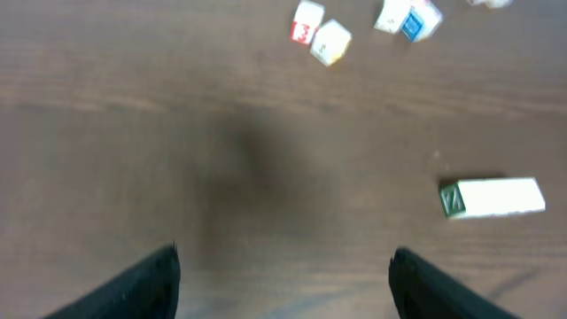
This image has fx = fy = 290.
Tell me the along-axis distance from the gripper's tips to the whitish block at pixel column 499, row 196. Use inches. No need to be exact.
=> 6 in
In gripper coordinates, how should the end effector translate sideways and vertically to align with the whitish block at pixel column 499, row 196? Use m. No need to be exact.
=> Right 0.21 m and down 0.08 m
